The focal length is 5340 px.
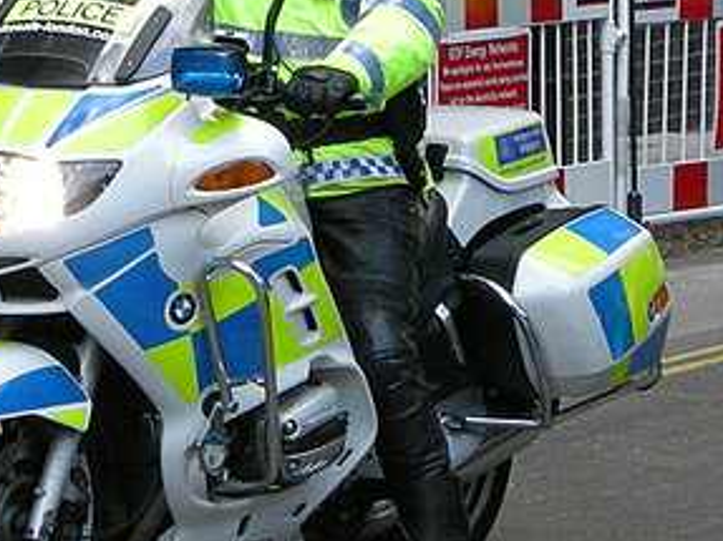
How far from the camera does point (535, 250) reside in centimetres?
1308

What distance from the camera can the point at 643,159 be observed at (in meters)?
24.4

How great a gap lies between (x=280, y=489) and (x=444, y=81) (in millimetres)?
9561

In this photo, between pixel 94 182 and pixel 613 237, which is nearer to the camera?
pixel 94 182

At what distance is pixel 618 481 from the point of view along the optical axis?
52.8ft

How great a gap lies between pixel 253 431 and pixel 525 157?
1.92 metres

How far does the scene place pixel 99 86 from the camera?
11518 mm

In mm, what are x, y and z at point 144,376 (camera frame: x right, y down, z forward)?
(-466, 228, 11483)

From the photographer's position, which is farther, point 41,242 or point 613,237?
point 613,237

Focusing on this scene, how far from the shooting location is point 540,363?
12982mm

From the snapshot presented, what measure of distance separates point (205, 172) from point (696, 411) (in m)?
6.86

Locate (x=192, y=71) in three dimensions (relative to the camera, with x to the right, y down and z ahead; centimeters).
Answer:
(-35, -42, 1114)

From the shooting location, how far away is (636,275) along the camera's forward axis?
13.4 metres

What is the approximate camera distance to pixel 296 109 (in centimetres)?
1147

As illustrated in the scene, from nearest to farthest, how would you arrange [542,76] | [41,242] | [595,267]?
1. [41,242]
2. [595,267]
3. [542,76]

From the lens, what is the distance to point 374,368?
12.2 m

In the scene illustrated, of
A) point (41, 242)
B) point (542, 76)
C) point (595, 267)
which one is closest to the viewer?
point (41, 242)

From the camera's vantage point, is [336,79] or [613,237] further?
[613,237]

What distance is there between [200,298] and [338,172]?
790mm

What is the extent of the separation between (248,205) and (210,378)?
1.29ft

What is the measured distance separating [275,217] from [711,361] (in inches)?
323

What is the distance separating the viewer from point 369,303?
12243 mm

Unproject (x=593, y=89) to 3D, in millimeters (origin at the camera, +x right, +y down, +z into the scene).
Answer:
(1011, -792, 23326)
